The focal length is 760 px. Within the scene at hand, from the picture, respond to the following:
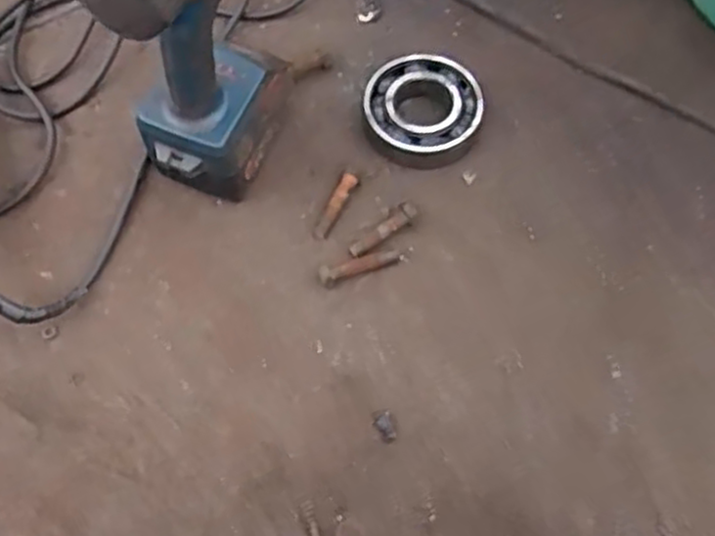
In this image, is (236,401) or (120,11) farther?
(236,401)

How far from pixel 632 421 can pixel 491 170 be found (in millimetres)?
219

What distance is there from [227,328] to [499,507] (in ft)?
0.739

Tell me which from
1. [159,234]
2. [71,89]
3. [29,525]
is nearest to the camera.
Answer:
[29,525]

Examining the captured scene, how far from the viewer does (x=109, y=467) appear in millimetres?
511

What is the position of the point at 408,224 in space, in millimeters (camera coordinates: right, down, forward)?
(39, -34, 586)

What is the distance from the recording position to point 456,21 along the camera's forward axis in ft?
2.194

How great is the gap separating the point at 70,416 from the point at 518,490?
309mm

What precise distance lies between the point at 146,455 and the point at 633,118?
454mm

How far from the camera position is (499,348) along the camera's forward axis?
541 millimetres

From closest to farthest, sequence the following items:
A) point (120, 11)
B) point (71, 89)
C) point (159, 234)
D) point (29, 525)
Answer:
1. point (120, 11)
2. point (29, 525)
3. point (159, 234)
4. point (71, 89)

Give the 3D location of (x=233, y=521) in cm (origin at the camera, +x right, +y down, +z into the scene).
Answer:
(-8.1, 16.6, 49.7)

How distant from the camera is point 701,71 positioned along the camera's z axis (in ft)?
2.089

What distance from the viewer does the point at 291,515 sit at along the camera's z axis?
50.1 centimetres

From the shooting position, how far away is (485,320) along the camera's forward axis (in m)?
0.553

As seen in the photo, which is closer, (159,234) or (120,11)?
(120,11)

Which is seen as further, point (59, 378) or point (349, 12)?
point (349, 12)

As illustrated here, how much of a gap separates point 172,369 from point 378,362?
0.478ft

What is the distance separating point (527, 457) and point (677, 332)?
14.3 cm

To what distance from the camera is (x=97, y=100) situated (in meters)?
0.642

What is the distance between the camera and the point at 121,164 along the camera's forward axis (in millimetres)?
613

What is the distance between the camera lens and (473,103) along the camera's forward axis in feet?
1.993

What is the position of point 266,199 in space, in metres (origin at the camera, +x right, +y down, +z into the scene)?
(-0.072, -0.055, 0.600)
